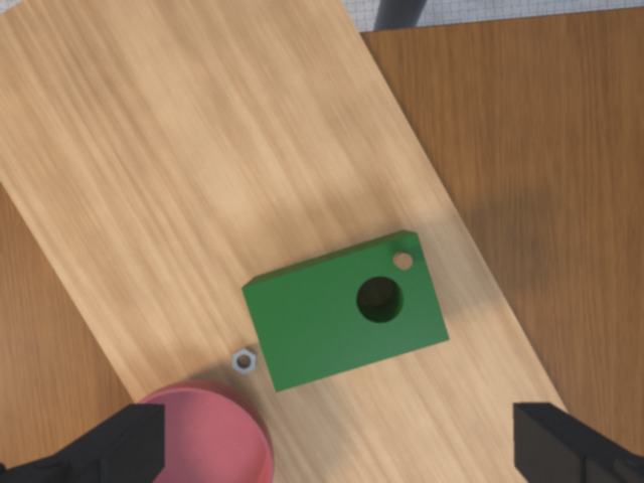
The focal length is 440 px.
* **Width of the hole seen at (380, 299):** 1.4 in
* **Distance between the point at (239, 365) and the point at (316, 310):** 4.1 in
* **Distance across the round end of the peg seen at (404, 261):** 0.4 in
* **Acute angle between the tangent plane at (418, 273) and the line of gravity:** 90°
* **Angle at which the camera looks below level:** 86°
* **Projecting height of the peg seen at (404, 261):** 0.6 in
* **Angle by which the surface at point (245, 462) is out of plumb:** 90°
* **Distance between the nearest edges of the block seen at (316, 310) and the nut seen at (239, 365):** 0.7 in
